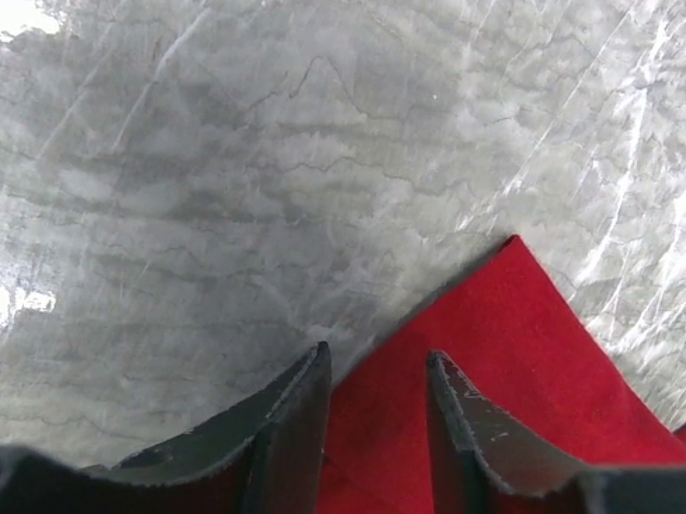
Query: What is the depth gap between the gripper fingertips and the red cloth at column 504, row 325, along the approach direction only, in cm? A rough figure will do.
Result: 2
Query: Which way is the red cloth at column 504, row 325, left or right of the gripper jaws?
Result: right
